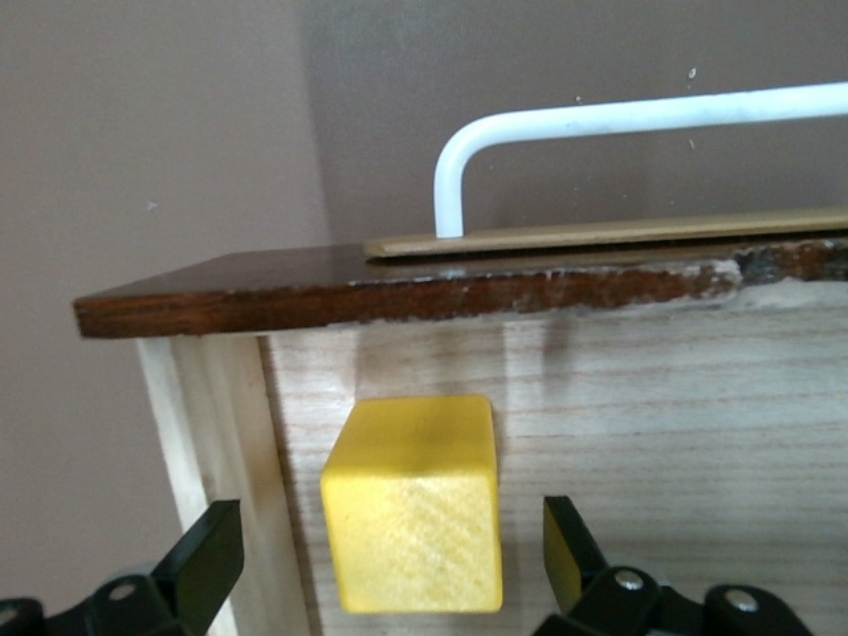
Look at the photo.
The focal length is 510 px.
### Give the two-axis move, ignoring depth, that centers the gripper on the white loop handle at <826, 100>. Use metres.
The in-plane displacement between the gripper axis and the white loop handle at <826, 100> amounts to 0.120 m right and 0.122 m up.

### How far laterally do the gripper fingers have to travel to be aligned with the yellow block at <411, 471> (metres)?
Relative to the jaws, the side-to-side position of the yellow block at <411, 471> is 0.006 m right.

